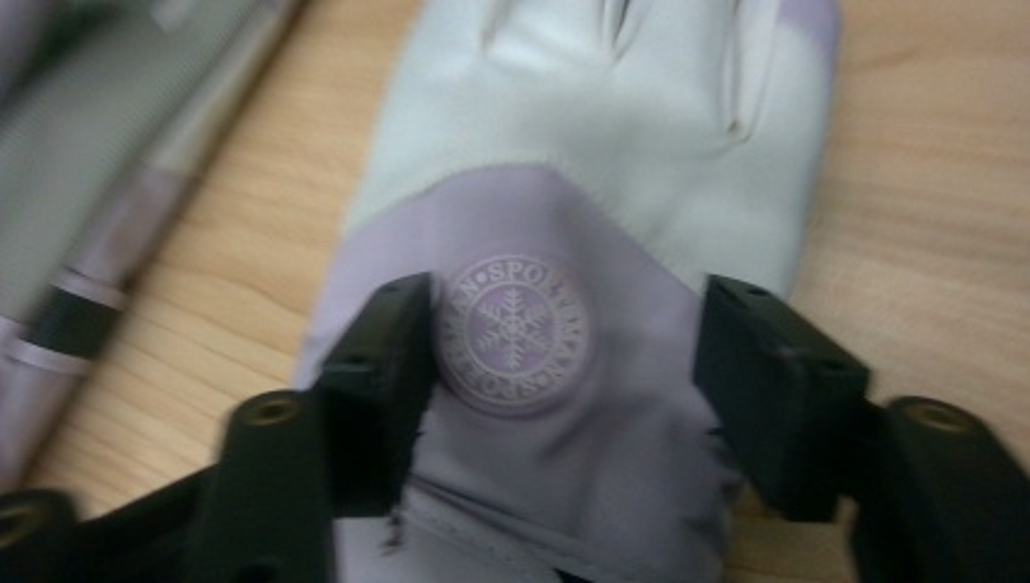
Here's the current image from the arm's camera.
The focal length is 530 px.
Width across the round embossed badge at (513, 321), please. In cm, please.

2.7 centimetres

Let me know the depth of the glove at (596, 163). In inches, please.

4.1 inches

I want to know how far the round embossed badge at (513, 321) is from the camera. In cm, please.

9.5 centimetres

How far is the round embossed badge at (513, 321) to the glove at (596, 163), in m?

0.035 metres

